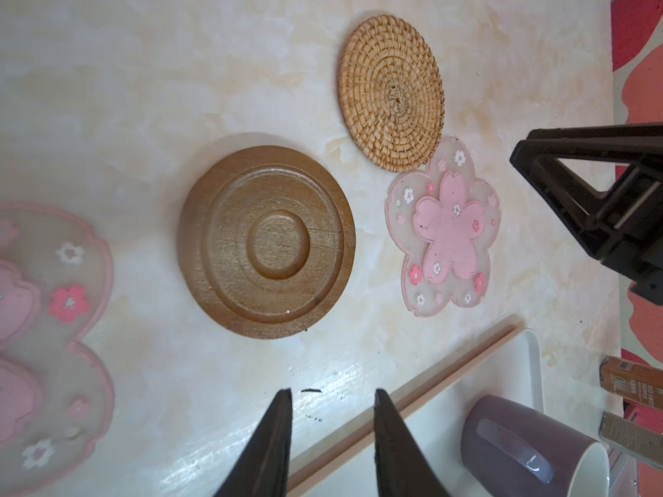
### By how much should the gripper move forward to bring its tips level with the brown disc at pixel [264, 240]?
~9.0 centimeters

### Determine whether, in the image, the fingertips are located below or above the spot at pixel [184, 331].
Below

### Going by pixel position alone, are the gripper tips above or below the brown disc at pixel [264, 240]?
Below

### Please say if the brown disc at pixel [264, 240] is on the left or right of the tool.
Left

